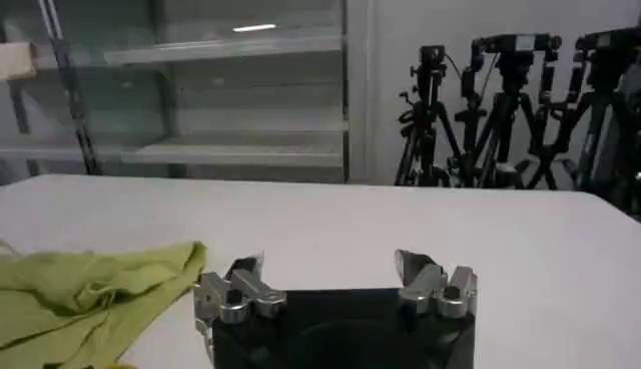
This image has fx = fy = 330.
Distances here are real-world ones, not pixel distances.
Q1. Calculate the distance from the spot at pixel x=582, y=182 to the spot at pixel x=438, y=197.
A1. Roughly 76.1 cm.

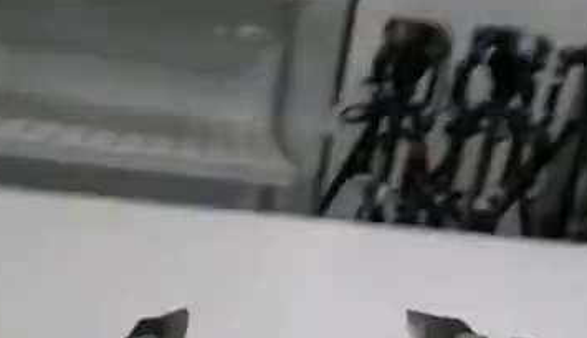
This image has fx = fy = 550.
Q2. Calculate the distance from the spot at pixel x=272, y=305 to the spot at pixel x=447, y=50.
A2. Roughly 83.2 cm.

